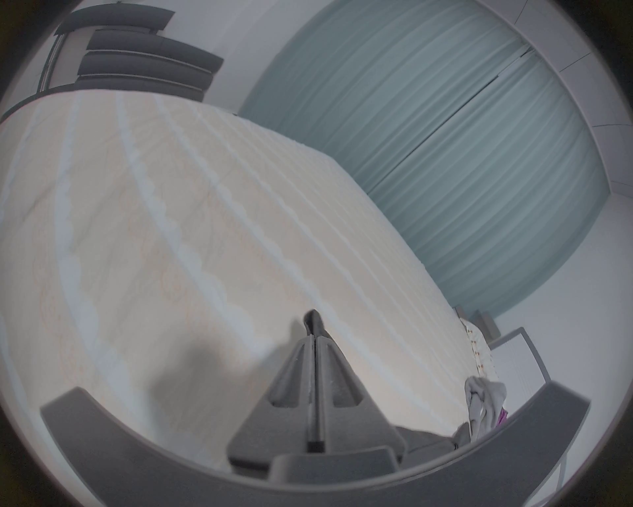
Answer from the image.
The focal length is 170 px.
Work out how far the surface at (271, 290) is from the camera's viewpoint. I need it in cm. approx. 13.9 centimeters
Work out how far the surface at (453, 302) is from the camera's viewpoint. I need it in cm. approx. 125.4 centimeters
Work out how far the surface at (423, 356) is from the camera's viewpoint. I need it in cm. approx. 25.5 centimeters
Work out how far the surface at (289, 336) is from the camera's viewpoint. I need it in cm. approx. 12.4 centimeters
